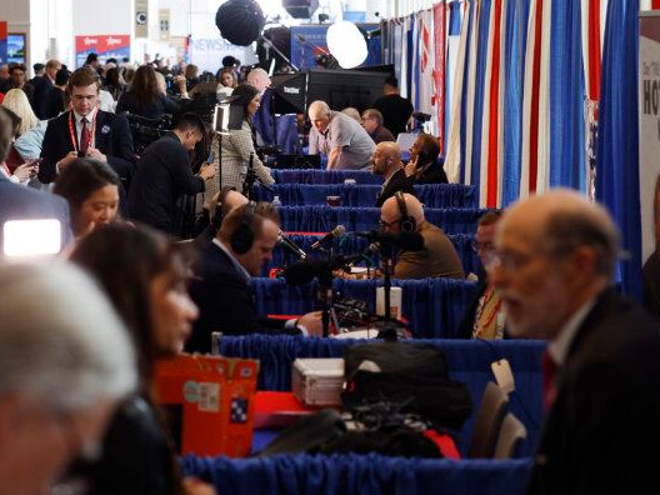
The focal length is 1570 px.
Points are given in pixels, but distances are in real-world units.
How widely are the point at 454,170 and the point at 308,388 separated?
24.4ft

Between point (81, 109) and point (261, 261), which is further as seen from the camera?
point (81, 109)

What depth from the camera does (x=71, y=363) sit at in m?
1.26

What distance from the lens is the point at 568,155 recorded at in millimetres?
7229

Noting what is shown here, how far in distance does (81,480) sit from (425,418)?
10.9ft

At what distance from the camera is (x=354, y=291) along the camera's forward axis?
7266mm

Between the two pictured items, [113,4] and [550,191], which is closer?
[550,191]

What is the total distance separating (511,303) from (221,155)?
7.42 m

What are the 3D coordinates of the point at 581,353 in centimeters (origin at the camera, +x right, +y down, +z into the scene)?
(39, 16, 244)

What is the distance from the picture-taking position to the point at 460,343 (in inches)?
224

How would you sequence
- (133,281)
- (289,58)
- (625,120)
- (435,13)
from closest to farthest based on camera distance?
1. (133,281)
2. (625,120)
3. (435,13)
4. (289,58)

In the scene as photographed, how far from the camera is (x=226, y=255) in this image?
5.90 m

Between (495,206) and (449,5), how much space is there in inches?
103

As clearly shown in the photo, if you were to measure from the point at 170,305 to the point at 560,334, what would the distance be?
0.64 m

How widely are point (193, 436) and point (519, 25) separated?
183 inches

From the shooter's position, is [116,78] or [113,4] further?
[113,4]

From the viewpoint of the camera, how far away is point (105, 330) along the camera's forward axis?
1.30 m

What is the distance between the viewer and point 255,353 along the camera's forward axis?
5718 mm

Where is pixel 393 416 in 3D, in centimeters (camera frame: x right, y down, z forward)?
(18, 49, 452)

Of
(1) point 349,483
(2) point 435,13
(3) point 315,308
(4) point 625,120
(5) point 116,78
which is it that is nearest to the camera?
(1) point 349,483

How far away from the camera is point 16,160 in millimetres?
8965

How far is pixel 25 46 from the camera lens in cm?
2739

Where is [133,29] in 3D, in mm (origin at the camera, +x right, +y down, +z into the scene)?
(-5767, -6389, 45922)
